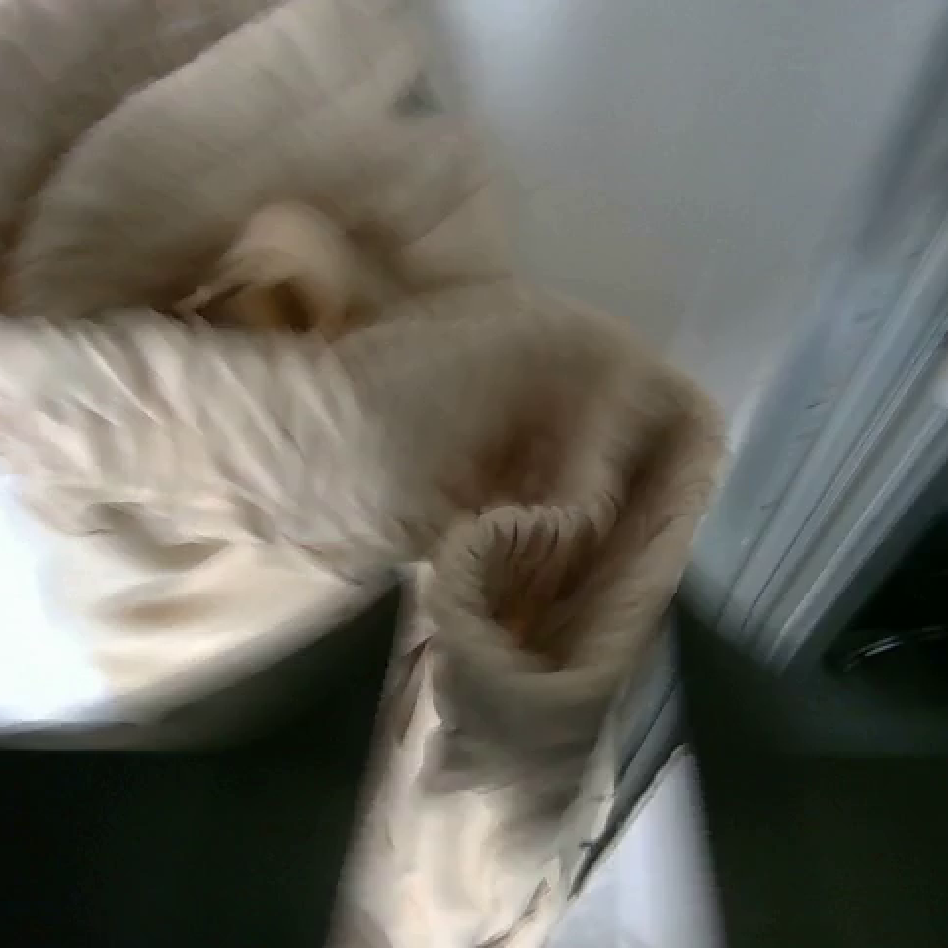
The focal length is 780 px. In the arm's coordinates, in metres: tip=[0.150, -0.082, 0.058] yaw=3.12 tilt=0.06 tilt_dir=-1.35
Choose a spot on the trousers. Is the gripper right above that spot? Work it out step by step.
Trousers: pixel (232, 397)
Going straight down, the gripper lands at: (534, 571)
Offset right in the picture ≈ -0.055 m
Offset up in the picture ≈ 0.029 m
Picture right, in the arm's axes = (cos(yaw), sin(yaw)) = (cos(3.12), sin(3.12)) = (-1.000, 0.022)
Picture up, in the arm's axes = (-sin(yaw), cos(yaw)) = (-0.022, -1.000)
Move = offset right × picture right + offset up × picture up = -0.055 × (-1.000, 0.022) + 0.029 × (-0.022, -1.000) = (0.054, -0.030) m
New position = tip + move = (0.150, -0.082) + (0.054, -0.030) = (0.204, -0.112) m
Length of the move = √(0.054² + (-0.030)²) = 0.062 m
Lined up (within 0.02 m)? 0.062 ≥ 0.02, so no
